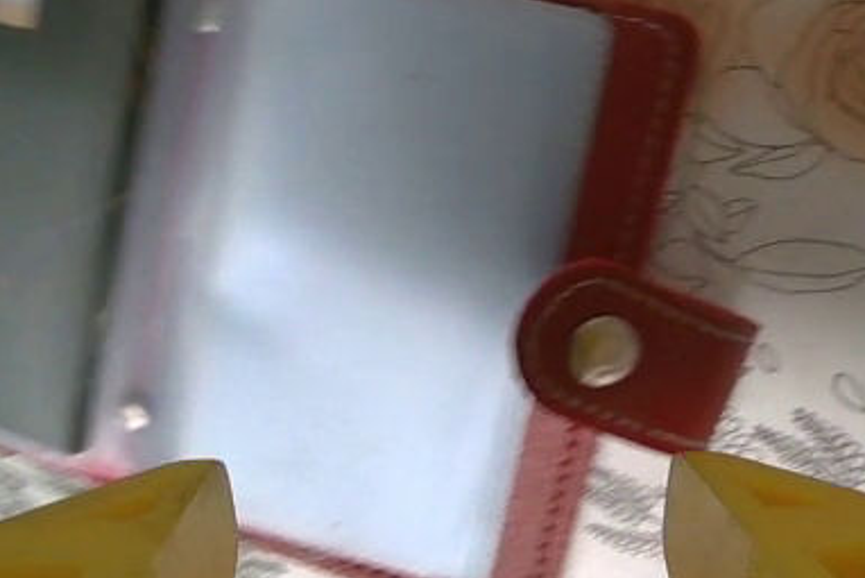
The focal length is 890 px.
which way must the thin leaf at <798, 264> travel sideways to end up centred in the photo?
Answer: left
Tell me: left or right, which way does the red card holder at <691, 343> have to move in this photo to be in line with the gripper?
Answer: left
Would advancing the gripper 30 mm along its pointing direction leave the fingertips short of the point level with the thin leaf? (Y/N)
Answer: Y
